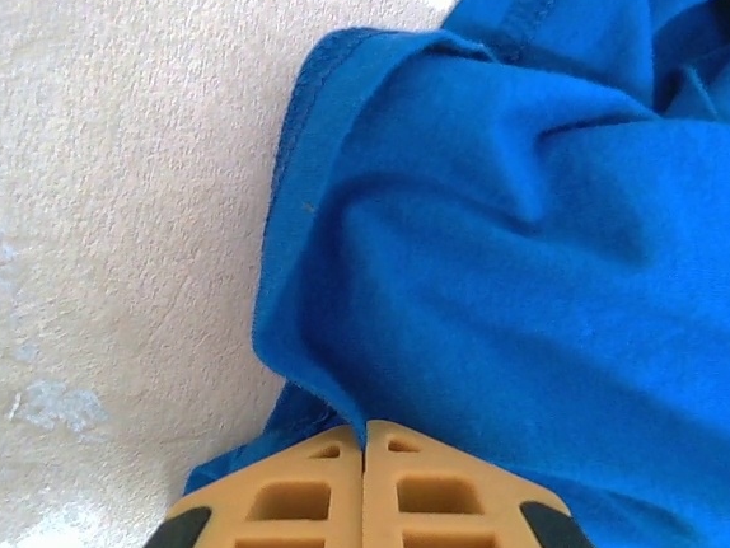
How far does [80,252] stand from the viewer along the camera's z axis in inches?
3.63

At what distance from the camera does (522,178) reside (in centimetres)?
9.3

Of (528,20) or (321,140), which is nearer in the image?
(321,140)

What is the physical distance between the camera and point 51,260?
91mm

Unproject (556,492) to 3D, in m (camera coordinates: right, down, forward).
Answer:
(0.039, 0.045, 0.103)

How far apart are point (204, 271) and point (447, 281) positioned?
0.05 metres

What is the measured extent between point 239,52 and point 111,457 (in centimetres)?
8.4

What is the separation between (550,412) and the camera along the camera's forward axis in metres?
0.10

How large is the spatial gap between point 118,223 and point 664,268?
4.06 inches

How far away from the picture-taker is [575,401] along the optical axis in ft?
0.32

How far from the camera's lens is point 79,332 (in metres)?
0.09

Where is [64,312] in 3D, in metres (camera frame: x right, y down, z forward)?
(-0.057, 0.007, 0.092)

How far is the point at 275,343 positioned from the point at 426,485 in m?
0.04

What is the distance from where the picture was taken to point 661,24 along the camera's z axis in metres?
0.11

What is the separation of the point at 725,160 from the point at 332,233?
0.08 metres

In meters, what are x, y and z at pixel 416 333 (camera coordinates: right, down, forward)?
(0.010, 0.011, 0.093)

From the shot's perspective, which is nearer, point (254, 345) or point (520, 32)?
point (254, 345)

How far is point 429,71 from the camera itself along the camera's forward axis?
0.294 feet

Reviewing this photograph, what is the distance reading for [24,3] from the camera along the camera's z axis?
8.6cm
